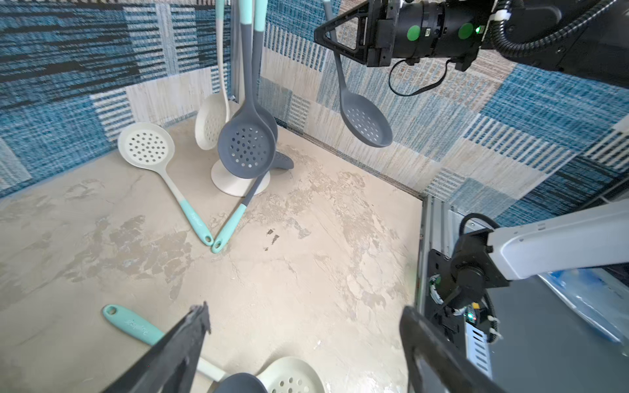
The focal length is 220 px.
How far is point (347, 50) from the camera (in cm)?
30.7
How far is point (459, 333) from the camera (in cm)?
39.3
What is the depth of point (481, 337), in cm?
41.1
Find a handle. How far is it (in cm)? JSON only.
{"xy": [228, 230], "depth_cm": 41.8}
